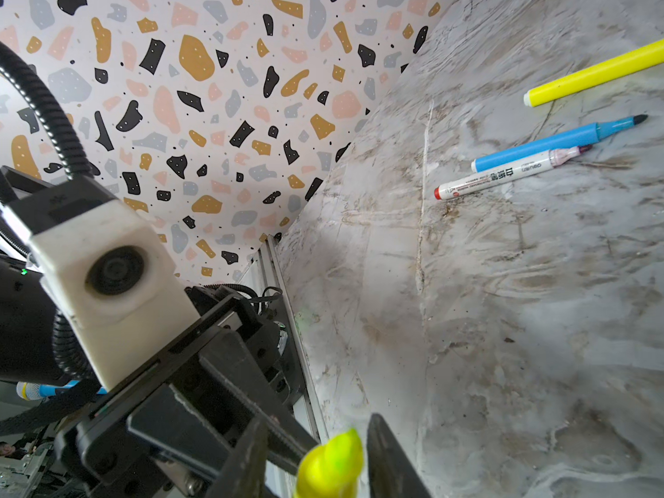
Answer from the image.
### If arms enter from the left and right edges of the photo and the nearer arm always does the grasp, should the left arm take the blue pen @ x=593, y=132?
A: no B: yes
A

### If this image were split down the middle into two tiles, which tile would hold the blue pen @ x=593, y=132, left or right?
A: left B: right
B

